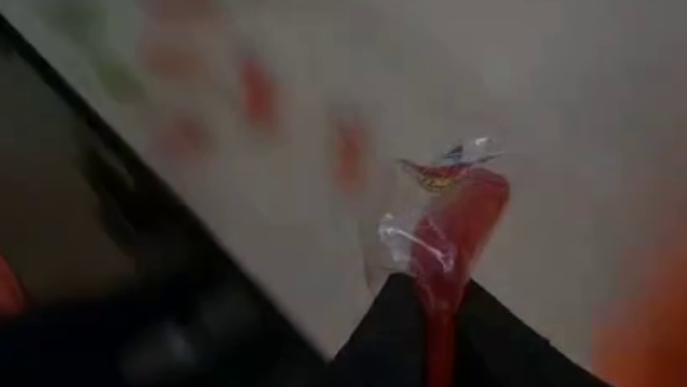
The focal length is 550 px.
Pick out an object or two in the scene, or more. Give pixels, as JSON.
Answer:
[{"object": "red wrapped candy", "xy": [452, 226]}]

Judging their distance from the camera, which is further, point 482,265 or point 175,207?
point 175,207

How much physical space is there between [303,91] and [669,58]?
0.676ft

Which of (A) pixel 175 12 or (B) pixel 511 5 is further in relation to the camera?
(A) pixel 175 12

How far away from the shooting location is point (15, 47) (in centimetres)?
48.7

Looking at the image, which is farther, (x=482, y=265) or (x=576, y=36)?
(x=482, y=265)

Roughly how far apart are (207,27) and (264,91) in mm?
62

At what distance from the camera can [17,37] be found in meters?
0.478

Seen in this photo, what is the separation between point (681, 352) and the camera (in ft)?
0.886

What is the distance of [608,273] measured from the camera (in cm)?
28.0

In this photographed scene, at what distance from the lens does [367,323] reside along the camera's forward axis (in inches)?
3.15

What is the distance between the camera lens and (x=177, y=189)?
418mm

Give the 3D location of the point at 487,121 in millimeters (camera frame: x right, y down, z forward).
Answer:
(80, -39, 296)

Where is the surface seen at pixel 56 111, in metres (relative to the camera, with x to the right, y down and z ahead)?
(-0.246, -0.070, 0.485)

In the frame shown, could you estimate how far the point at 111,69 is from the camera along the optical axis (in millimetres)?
427

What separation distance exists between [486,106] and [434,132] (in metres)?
0.033

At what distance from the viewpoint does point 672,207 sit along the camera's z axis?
25.9 centimetres

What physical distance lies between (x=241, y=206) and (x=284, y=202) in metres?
0.038
